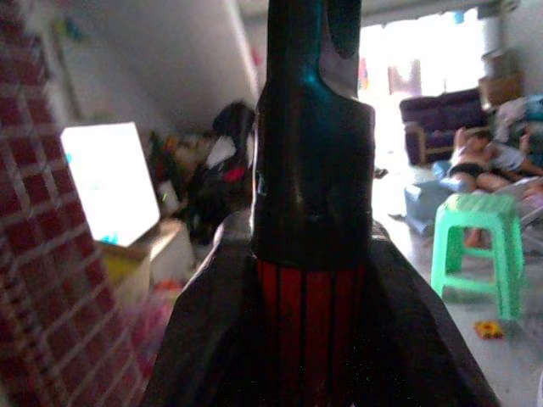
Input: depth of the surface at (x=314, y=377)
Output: Depth: 6.5 cm.
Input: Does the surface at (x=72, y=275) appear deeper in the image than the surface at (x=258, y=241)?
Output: yes
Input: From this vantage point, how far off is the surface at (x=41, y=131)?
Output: Its depth is about 46.1 cm.
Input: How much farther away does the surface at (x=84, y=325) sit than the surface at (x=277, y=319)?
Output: 42.9 cm, approximately.
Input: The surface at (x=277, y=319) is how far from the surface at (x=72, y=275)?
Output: About 51.1 cm.
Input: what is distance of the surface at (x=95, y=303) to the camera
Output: 52.6 cm, roughly.
